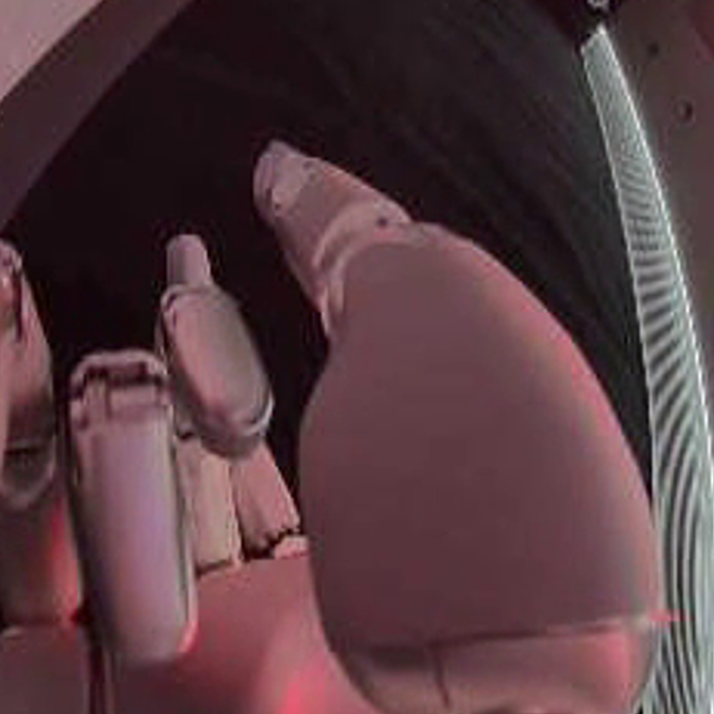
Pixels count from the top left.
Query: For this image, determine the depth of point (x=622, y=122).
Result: Looks like 162.6 cm.
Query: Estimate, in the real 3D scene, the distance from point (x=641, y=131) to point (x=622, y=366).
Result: Approximately 102.7 cm.
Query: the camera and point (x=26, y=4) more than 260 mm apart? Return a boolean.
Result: false
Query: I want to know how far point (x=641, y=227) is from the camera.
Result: I'd estimate 143.2 cm.
